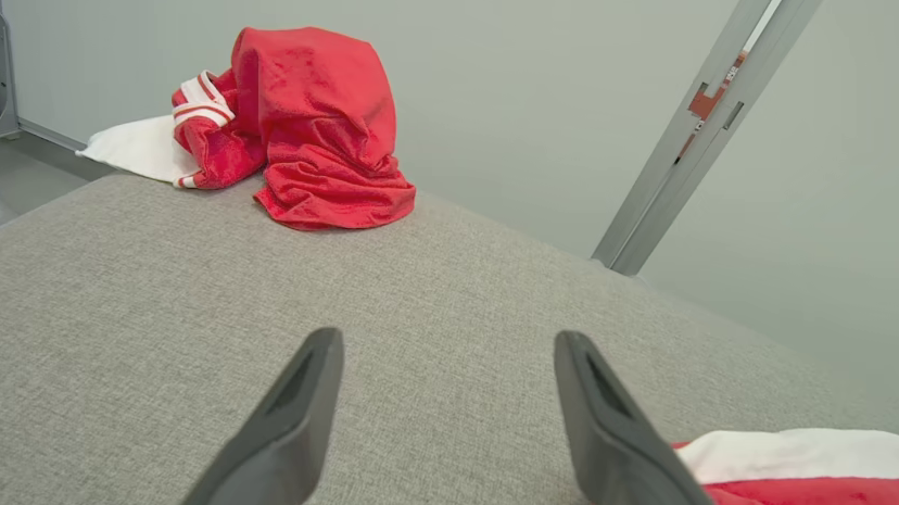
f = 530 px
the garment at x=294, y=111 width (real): 15.3 centimeters
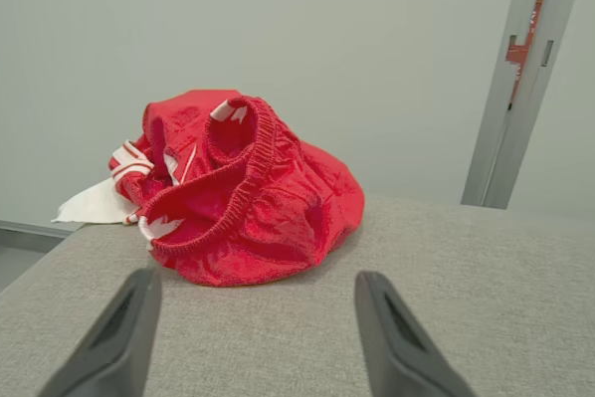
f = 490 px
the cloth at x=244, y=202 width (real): 13.5 centimeters
